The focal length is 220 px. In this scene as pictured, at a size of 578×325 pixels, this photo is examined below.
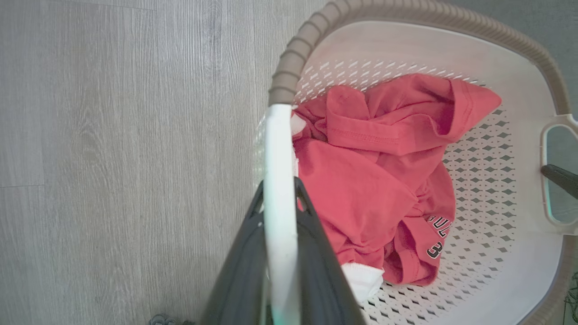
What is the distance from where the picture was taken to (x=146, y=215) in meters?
0.387

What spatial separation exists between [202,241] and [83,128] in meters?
0.283

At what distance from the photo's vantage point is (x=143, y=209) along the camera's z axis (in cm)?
38.5

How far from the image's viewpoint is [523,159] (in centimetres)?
20.7

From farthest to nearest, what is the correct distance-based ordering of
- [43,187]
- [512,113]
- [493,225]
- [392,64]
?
[43,187] → [493,225] → [512,113] → [392,64]

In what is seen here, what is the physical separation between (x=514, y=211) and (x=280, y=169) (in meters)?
0.282

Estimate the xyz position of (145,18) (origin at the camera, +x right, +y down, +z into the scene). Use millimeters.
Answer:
(-256, -245, 385)

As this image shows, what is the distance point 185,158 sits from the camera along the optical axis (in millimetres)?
407

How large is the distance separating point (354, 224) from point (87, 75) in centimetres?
47.0

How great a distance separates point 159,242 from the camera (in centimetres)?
39.4

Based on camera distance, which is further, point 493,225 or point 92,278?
point 92,278

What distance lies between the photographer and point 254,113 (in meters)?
0.450

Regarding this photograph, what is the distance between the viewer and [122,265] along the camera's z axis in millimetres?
376

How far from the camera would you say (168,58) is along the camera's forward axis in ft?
1.307

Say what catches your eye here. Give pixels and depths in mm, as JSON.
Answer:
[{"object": "red garment", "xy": [374, 180], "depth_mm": 187}]

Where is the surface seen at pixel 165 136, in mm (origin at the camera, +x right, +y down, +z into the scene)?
(-221, -32, 396)

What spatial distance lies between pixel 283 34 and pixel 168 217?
43.8cm

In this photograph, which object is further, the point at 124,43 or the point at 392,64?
the point at 124,43
